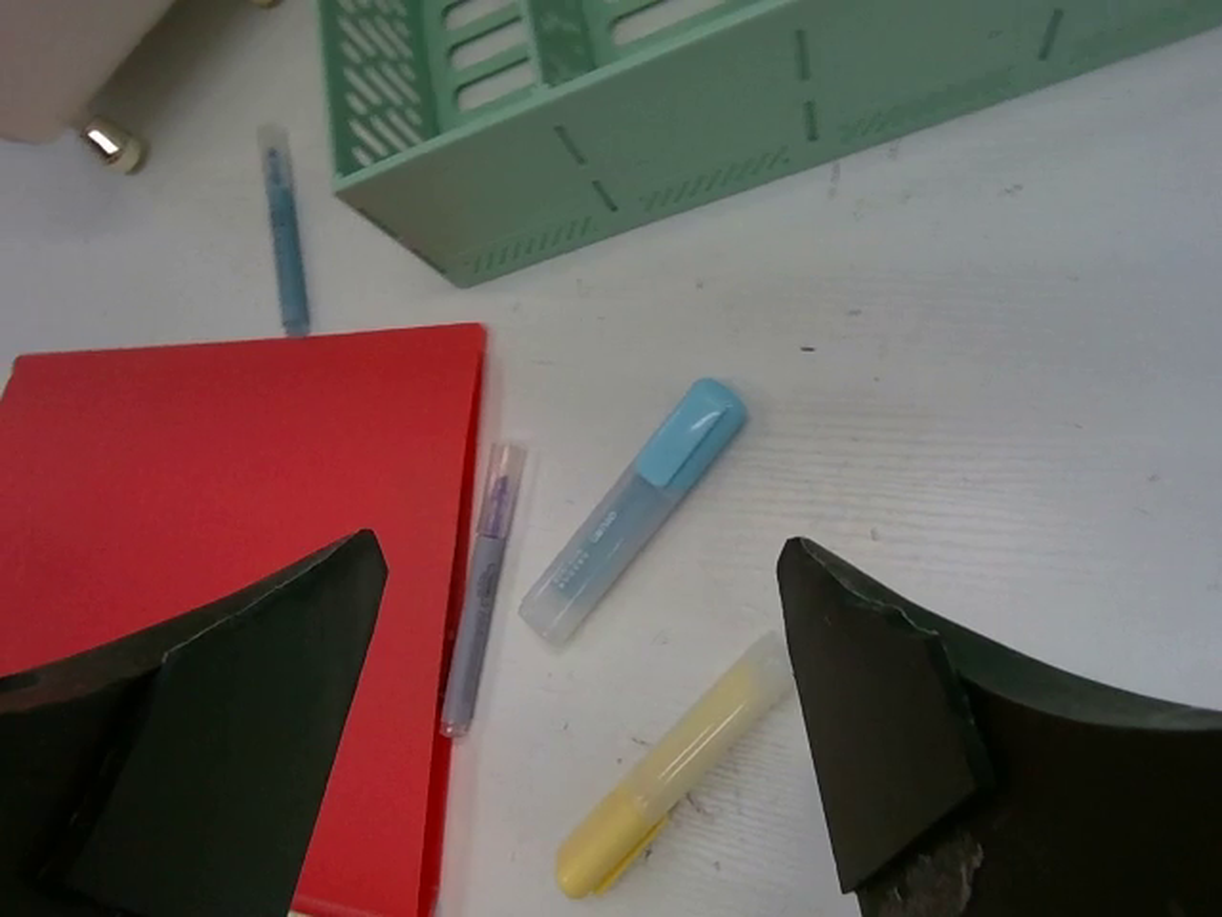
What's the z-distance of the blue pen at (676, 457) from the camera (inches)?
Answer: 10.9 in
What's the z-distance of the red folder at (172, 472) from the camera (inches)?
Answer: 14.7 in
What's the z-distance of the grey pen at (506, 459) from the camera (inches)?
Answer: 12.6 in
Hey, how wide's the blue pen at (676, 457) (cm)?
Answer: 2.4 cm
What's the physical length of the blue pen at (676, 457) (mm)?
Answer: 122 mm
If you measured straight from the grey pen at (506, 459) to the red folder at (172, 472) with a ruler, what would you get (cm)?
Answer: 18.5 cm
